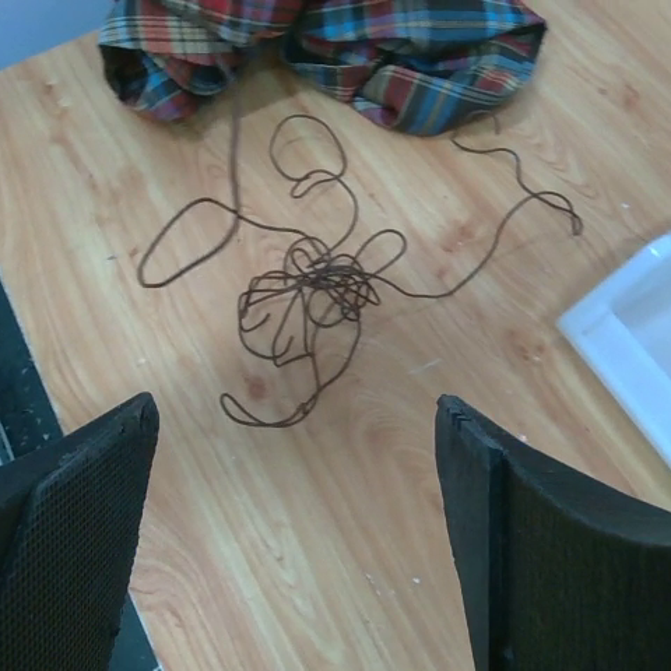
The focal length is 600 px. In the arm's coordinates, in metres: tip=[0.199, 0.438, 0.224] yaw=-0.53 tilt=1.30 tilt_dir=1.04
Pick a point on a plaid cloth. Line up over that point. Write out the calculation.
Plaid cloth: pixel (424, 62)
Going straight down, the gripper lands at: (321, 523)
Gap right in the image ~ 0.077 m
Gap up in the image ~ 0.320 m
Image right, in the arm's axes = (cos(yaw), sin(yaw)) = (cos(-0.53), sin(-0.53)) = (0.863, -0.506)
Image up, in the arm's axes = (-sin(yaw), cos(yaw)) = (0.506, 0.863)
Move = gap right * image right + gap up * image up = 0.077 * (0.863, -0.506) + 0.320 * (0.506, 0.863) = (0.228, 0.237) m
Goal = tip + move = (0.199, 0.438) + (0.228, 0.237) = (0.427, 0.675) m
Distance to move = sqrt(0.228**2 + 0.237**2) = 0.329 m
Lined up to begin with (within 0.02 m)? 0.329 >= 0.02, so no
